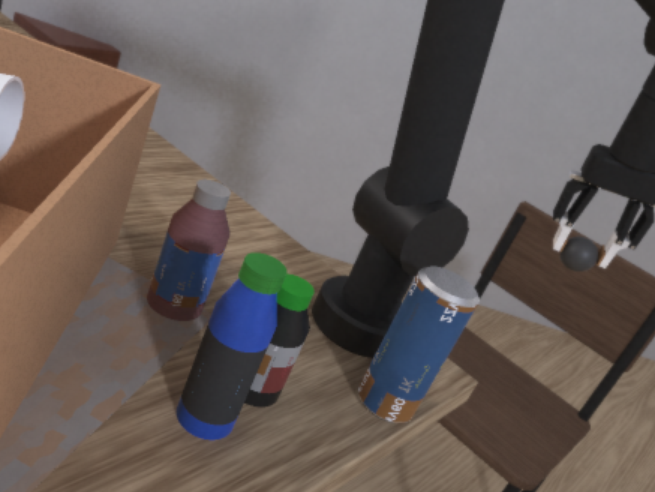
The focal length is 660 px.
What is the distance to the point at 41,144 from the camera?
1.964 feet

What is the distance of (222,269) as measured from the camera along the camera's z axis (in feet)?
2.254

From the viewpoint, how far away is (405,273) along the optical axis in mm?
630

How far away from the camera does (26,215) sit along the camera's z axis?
623 mm

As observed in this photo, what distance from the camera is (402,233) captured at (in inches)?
23.07

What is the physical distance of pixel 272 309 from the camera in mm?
440

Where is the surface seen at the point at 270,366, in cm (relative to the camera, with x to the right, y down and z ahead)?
(-4.5, 9.3, 50.6)

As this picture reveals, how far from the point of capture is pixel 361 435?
54.6 cm

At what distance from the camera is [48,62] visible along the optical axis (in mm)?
565

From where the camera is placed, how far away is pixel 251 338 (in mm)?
435
